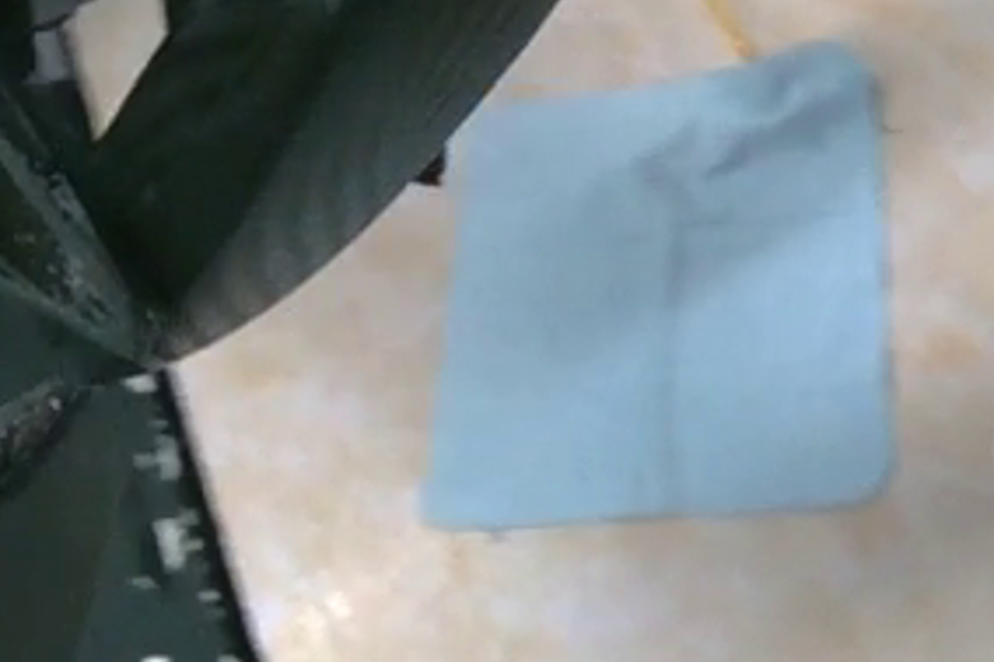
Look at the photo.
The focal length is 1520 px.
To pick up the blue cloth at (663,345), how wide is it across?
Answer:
Around 5.1 inches.
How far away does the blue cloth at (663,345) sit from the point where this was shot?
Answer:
Around 16.9 inches.
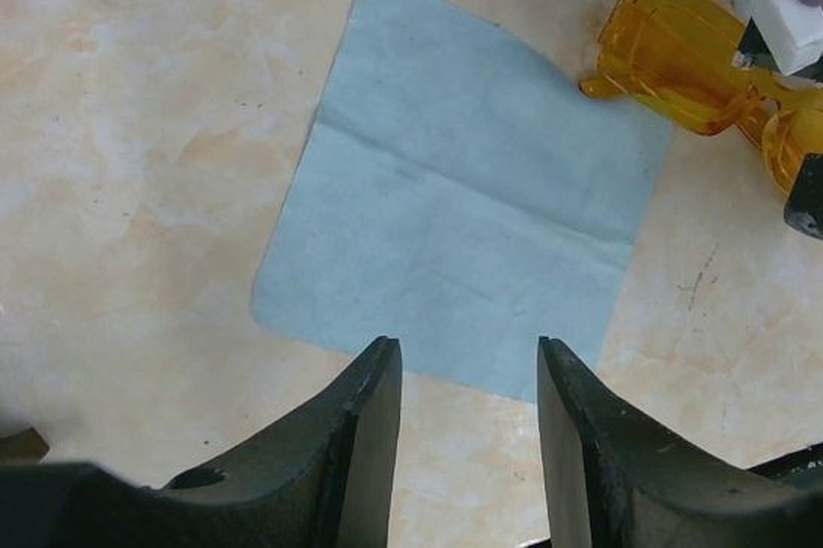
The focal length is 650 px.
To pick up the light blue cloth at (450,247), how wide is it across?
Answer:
Around 5.4 inches.
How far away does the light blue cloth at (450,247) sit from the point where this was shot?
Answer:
Around 9.8 inches.
